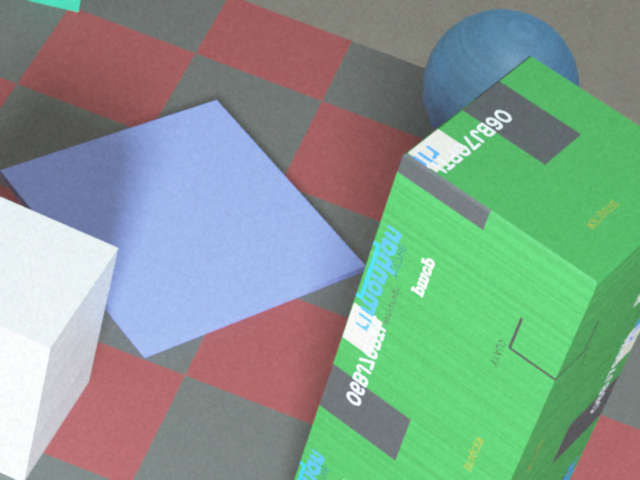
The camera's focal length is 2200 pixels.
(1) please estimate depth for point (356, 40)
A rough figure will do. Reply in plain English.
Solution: The depth of point (356, 40) is 239cm.
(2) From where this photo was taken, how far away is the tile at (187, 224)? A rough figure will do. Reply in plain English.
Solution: Along the camera's viewing axis, the tile at (187, 224) is 88cm out.
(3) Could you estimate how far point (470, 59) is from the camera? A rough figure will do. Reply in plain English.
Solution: The depth at point (470, 59) is 91cm.
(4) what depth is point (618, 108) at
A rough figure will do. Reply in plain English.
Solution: From the look of it, point (618, 108) is 241cm from the camera.
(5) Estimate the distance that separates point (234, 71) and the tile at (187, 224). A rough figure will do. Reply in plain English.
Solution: The vector from point (234, 71) to the tile at (187, 224) has a length of 10cm.
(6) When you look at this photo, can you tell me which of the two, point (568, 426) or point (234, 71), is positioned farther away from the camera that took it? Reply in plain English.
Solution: Of point (568, 426) and point (234, 71), the more remote from the camera is point (234, 71).
